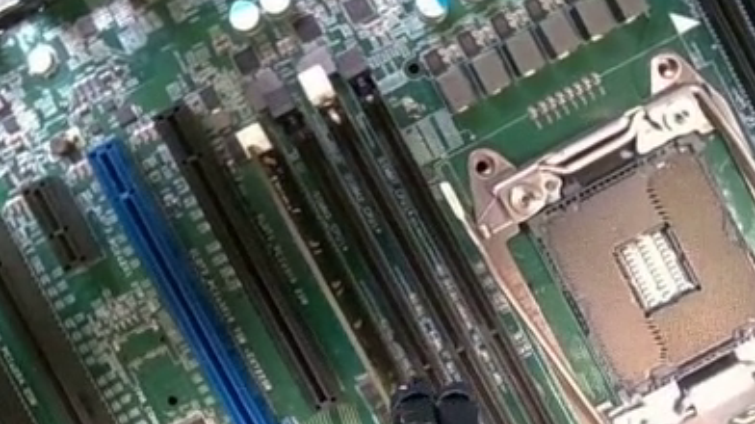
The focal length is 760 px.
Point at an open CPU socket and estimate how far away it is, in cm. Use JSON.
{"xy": [659, 278], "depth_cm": 20.8}
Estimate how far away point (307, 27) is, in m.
0.207
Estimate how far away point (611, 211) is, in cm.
20.6
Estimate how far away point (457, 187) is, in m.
0.209
